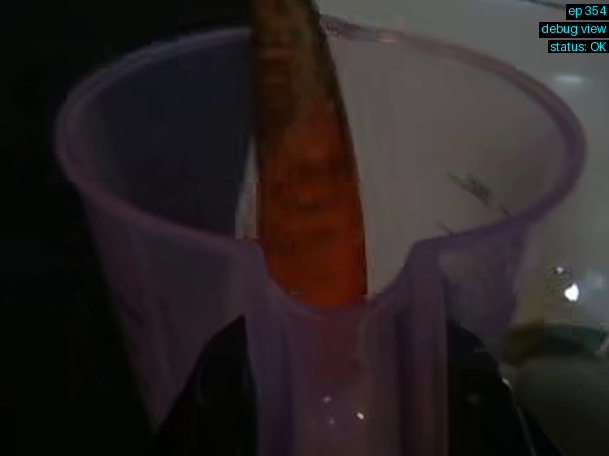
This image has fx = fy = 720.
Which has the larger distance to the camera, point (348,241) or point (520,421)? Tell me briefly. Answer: Probably point (348,241).
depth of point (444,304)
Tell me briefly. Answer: Approximately 0.090m.
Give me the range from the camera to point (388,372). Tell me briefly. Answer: Around 0.087m.
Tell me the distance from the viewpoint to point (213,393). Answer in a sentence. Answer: I'd estimate 0.082m.
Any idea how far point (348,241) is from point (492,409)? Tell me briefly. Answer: 0.062m or so.
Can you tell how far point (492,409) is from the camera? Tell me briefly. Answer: Somewhere near 0.079m.
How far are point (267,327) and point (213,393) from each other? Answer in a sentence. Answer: I get 0.012m.
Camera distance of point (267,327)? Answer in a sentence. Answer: It's about 0.090m away.
